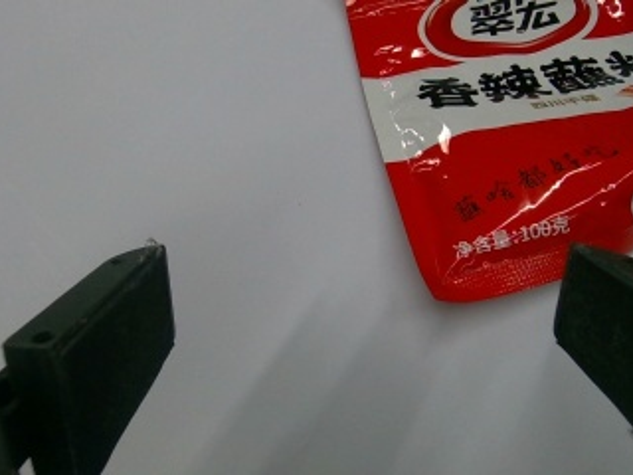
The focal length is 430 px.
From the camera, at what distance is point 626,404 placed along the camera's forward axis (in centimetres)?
7.6

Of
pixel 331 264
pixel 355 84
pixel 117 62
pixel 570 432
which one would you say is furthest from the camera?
pixel 117 62

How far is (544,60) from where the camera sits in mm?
194

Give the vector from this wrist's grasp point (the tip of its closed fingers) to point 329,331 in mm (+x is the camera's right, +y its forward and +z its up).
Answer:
(-5, 31, -24)

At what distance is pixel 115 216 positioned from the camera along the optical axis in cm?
18.1

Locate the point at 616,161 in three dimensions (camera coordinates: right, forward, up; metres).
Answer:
(0.101, 0.144, 0.026)

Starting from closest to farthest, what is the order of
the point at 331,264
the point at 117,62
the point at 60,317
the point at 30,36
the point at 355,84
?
1. the point at 60,317
2. the point at 331,264
3. the point at 355,84
4. the point at 117,62
5. the point at 30,36

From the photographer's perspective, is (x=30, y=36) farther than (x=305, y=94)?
Yes

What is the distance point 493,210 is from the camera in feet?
0.474

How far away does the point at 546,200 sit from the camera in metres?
0.142

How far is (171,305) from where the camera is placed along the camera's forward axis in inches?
3.61

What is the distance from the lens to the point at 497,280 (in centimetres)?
13.8

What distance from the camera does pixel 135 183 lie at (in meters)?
0.190

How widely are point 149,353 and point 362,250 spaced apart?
93 millimetres

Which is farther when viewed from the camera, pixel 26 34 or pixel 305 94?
pixel 26 34

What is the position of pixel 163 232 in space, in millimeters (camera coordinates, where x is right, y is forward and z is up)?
(-62, 174, 2)

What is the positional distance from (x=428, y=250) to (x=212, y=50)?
0.558ft

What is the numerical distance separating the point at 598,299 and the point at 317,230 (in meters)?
0.102

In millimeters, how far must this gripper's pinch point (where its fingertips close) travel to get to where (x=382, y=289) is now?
41

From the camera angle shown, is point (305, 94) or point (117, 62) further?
point (117, 62)

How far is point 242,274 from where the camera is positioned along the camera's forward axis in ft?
0.525

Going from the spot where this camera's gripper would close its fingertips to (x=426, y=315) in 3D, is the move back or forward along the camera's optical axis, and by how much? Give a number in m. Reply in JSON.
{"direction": "forward", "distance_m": 0.031}

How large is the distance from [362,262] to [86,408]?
10.8cm

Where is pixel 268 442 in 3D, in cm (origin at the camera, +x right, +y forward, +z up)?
(-1.5, 12.9, -6.2)

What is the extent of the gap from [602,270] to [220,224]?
5.18 inches

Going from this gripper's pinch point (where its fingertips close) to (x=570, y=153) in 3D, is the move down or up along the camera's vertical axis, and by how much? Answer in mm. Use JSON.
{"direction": "up", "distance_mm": 37}

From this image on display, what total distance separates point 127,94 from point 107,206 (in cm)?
7.4
